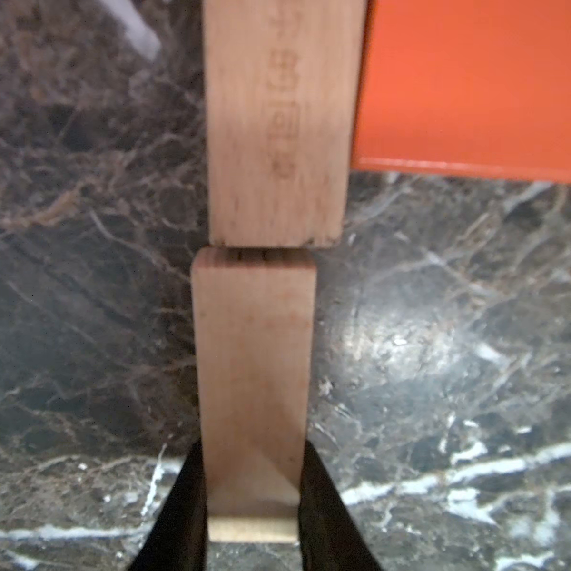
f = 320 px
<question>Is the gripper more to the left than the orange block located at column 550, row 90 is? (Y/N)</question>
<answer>Y</answer>
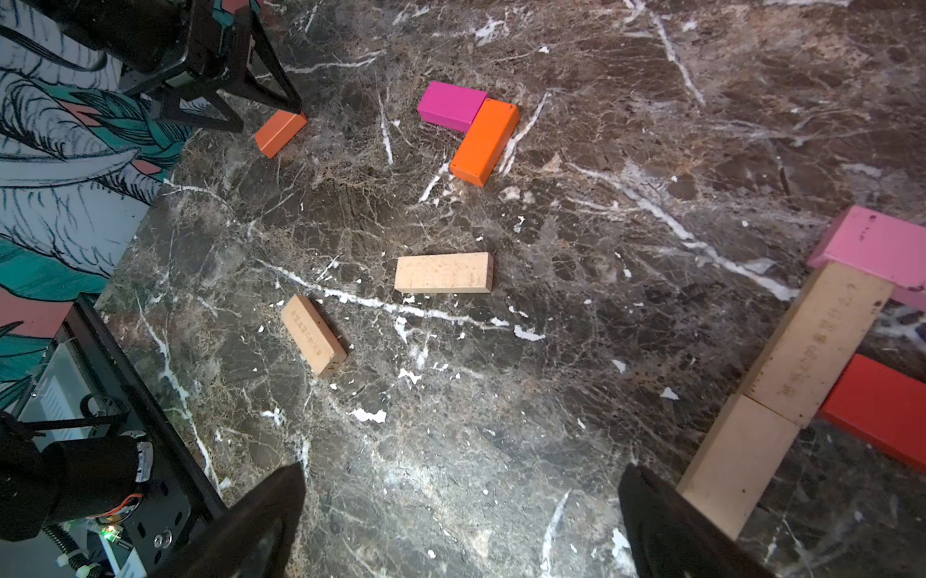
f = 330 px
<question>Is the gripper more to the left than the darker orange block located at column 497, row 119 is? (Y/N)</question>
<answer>Y</answer>
